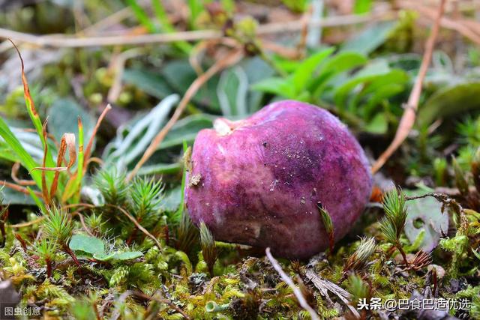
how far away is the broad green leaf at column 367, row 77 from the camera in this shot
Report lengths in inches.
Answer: It's about 9 in away.
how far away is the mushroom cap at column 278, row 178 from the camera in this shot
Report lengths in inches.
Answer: It's about 6 in away.
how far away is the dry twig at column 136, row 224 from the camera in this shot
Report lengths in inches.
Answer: It's about 7 in away.
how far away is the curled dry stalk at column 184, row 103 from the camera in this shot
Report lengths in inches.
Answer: It's about 9 in away.
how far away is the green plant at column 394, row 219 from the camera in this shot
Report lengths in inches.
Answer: It's about 6 in away.
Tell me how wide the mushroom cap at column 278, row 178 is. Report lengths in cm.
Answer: It's about 5 cm across.
